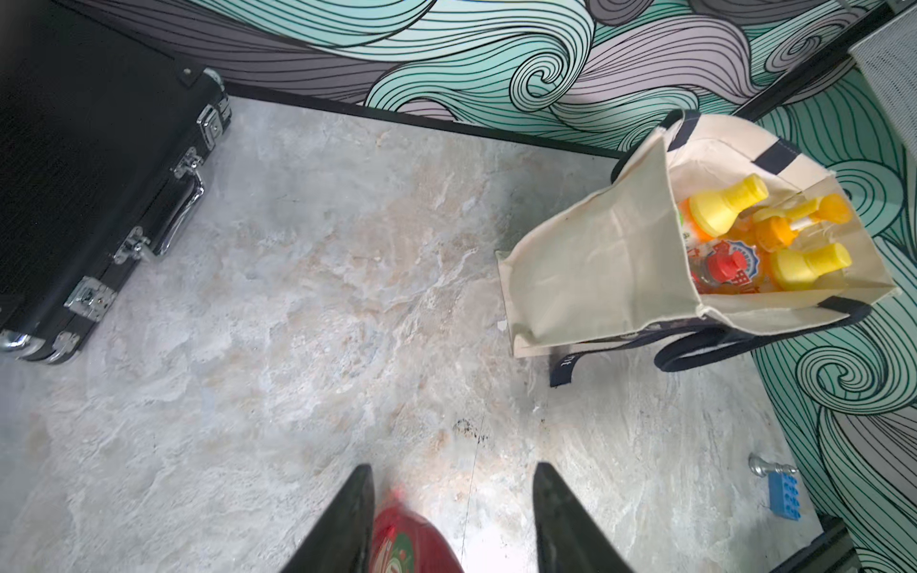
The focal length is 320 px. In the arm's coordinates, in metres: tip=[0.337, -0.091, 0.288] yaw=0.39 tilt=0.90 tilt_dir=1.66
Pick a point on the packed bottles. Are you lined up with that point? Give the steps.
Packed bottles: pixel (730, 203)
Spot straight below the gripper: (359, 442)
Error right in the image ≈ 0.347 m
Error up in the image ≈ 0.225 m
Image right, in the arm's axes = (cos(yaw), sin(yaw)) = (cos(0.39), sin(0.39)) = (0.925, 0.380)
Image up, in the arm's axes = (-sin(yaw), cos(yaw)) = (-0.380, 0.925)
Move = error right · image right + error up · image up = 0.347 · (0.925, 0.380) + 0.225 · (-0.380, 0.925) = (0.235, 0.340) m
Goal = tip + move = (0.337, -0.091) + (0.235, 0.340) = (0.572, 0.249) m
Distance to move = √(0.235² + 0.340²) = 0.413 m
Lined up (within 0.02 m)? 0.413 ≥ 0.02, so no
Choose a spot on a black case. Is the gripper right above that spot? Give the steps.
Black case: pixel (74, 174)
Spot straight below the gripper: (359, 442)
Error right in the image ≈ -0.262 m
Error up in the image ≈ 0.200 m
Image right, in the arm's axes = (cos(yaw), sin(yaw)) = (cos(0.39), sin(0.39)) = (0.925, 0.380)
Image up, in the arm's axes = (-sin(yaw), cos(yaw)) = (-0.380, 0.925)
Move = error right · image right + error up · image up = -0.262 · (0.925, 0.380) + 0.200 · (-0.380, 0.925) = (-0.318, 0.085) m
Goal = tip + move = (0.337, -0.091) + (-0.318, 0.085) = (0.019, -0.006) m
Distance to move = √((-0.318)² + 0.085²) = 0.329 m
Lined up (within 0.02 m)? 0.329 ≥ 0.02, so no
